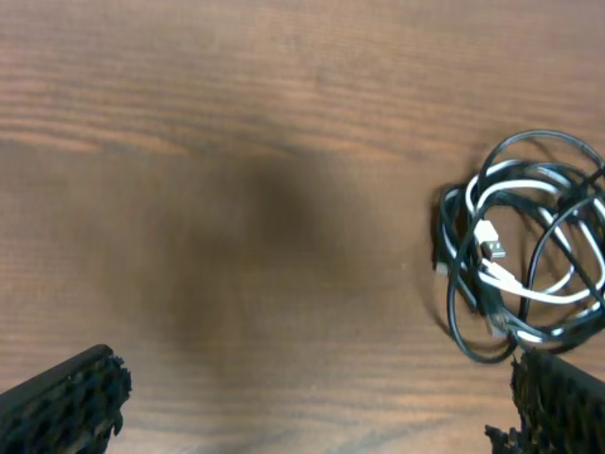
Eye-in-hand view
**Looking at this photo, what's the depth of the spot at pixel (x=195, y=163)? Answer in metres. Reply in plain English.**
Approximately 0.291 m.

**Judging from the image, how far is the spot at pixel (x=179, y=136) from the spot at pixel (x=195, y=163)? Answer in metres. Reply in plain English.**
The distance is about 0.024 m.

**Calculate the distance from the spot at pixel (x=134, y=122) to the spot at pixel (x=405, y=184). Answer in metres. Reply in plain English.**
~0.202 m

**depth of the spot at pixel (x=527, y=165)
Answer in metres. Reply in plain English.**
Approximately 0.311 m.

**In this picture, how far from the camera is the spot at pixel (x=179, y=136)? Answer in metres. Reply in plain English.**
0.297 m.

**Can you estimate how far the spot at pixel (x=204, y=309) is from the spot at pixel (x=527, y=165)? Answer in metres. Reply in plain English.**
Best guess: 0.263 m.

